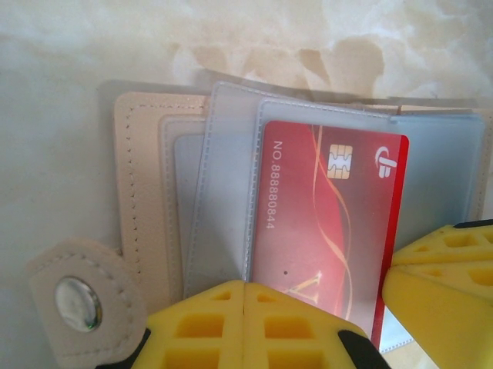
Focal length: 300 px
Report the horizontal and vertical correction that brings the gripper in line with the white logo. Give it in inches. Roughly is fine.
right by 2 inches; up by 1 inch
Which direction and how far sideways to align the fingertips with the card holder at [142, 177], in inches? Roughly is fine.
left by 1 inch
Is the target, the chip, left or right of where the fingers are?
right
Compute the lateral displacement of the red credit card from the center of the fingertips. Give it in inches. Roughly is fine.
right by 1 inch
